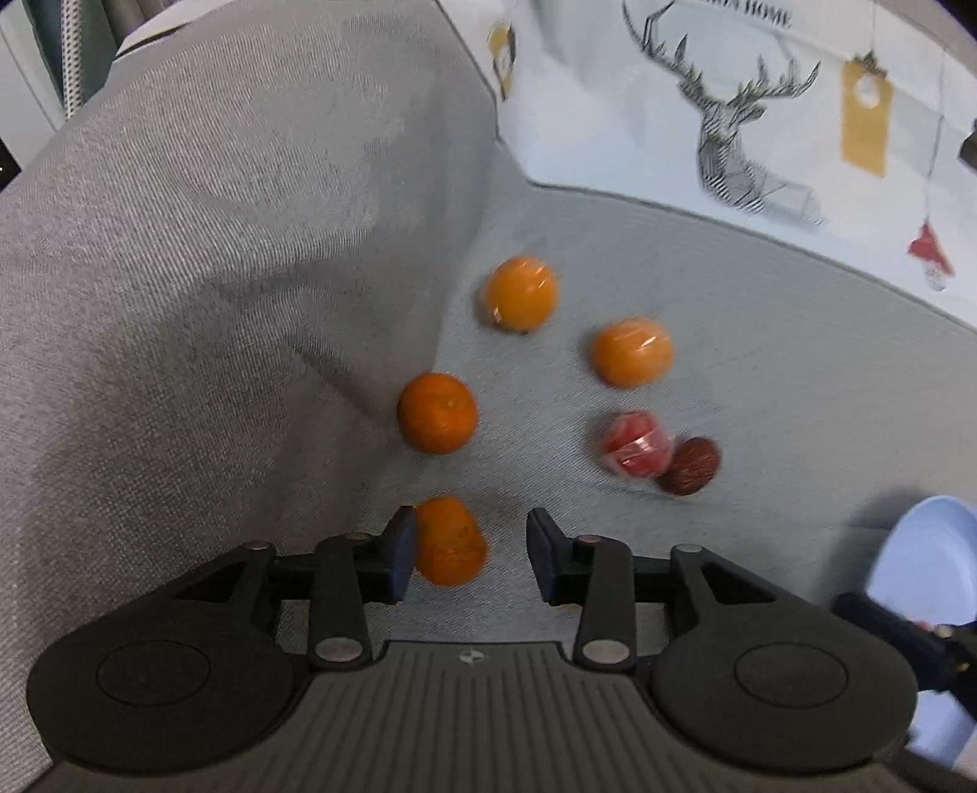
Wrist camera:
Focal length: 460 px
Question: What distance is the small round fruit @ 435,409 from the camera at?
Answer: 7.9 in

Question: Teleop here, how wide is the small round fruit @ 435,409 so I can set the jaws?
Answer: 1.4 in

